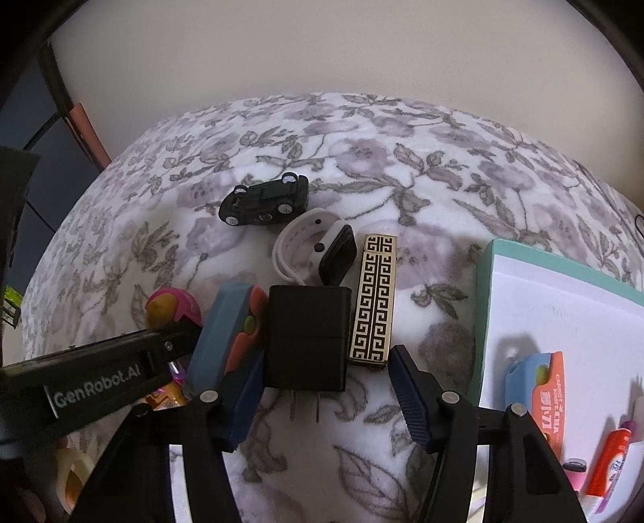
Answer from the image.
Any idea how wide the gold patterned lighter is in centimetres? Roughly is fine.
2 centimetres.

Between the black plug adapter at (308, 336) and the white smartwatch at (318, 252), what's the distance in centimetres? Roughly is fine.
4 centimetres.

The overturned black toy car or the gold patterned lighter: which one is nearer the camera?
The gold patterned lighter.

